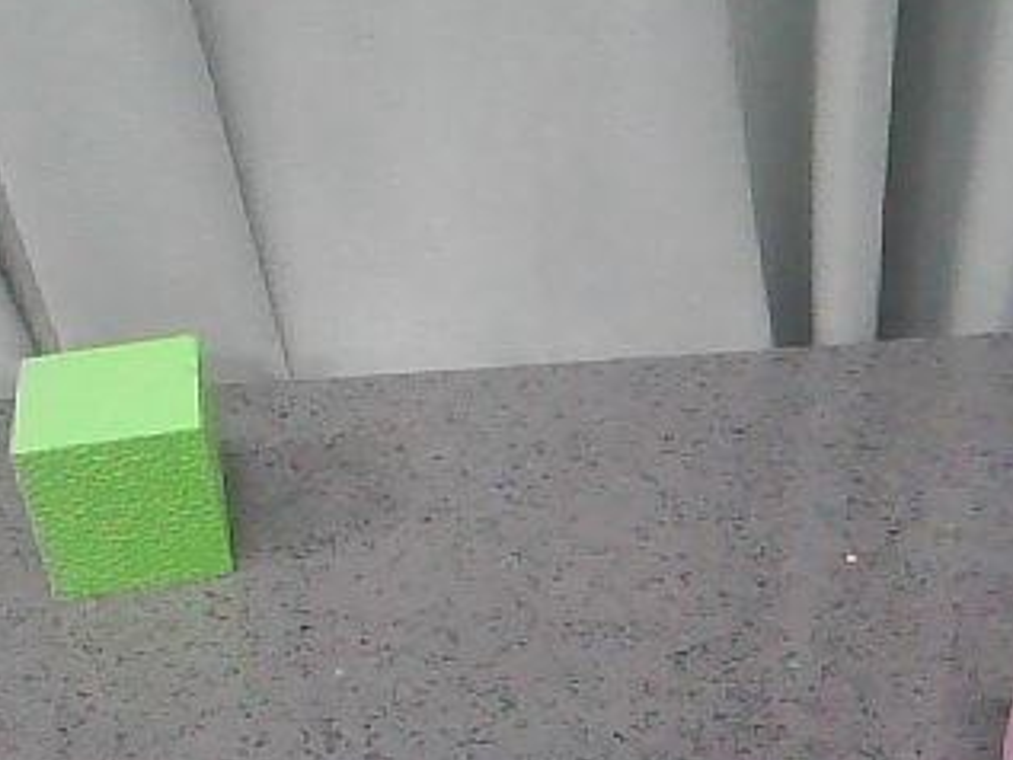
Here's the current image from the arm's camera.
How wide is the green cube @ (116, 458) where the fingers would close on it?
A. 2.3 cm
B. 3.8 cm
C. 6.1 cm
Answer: C
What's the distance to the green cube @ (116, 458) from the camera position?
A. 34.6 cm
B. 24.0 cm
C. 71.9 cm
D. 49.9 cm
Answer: D
